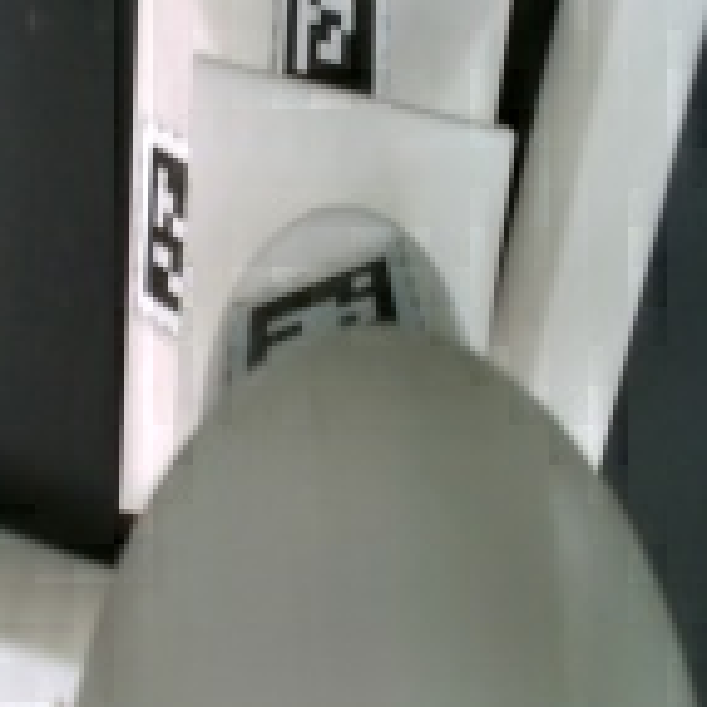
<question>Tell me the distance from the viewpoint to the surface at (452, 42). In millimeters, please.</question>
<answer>179 mm</answer>
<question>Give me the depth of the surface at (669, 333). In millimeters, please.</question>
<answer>219 mm</answer>
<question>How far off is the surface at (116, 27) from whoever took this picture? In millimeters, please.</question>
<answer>184 mm</answer>
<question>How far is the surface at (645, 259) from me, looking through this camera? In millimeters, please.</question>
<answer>179 mm</answer>
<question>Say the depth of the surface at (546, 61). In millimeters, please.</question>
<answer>200 mm</answer>
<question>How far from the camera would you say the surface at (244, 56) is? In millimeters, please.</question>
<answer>175 mm</answer>
